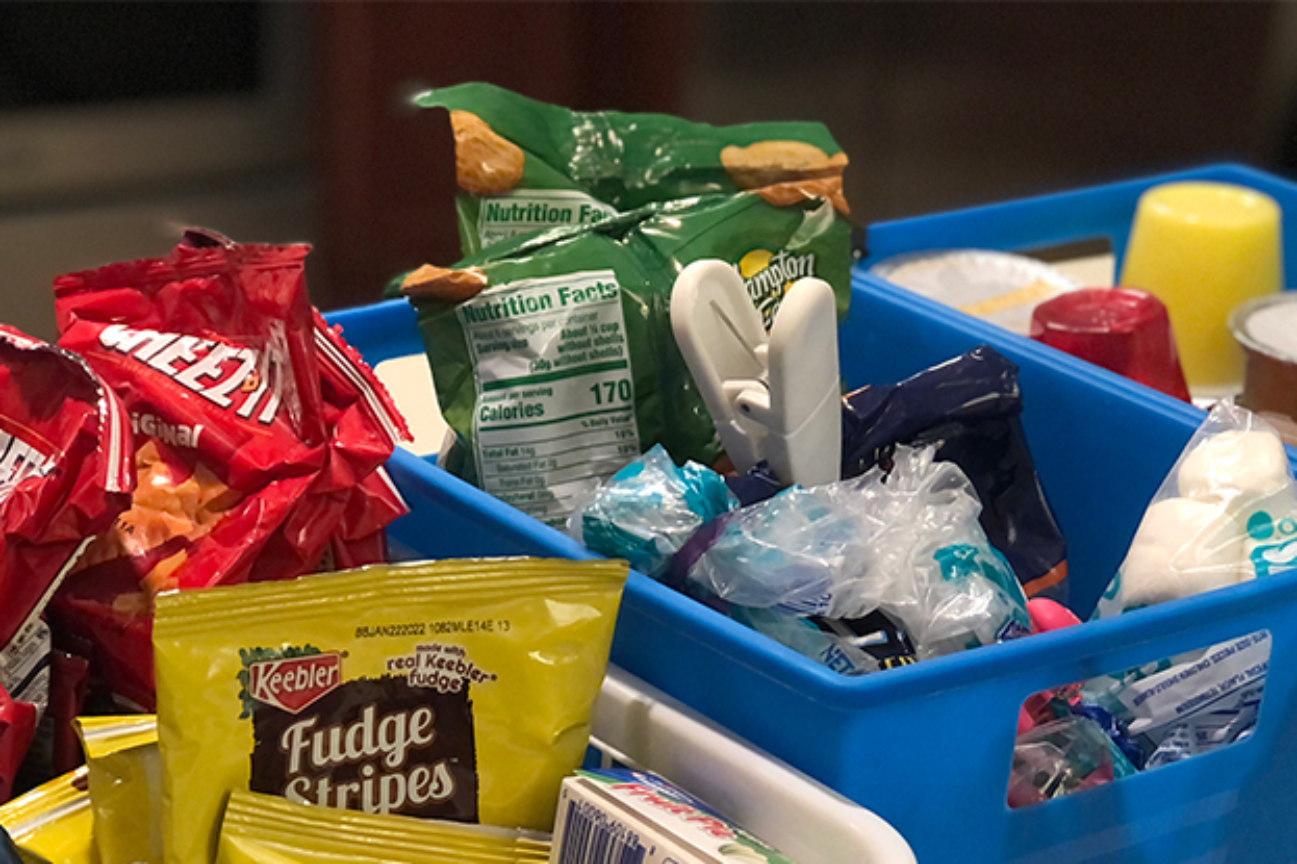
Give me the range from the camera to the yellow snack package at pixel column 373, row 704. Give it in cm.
Around 95.9 cm

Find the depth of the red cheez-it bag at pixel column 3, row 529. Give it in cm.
Around 98.8 cm

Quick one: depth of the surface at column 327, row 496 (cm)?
Around 102.4 cm

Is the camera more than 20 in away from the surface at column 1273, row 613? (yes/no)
Yes

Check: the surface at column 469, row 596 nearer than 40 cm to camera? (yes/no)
No

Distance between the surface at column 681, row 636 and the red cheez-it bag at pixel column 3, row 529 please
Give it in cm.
Around 19.0 cm

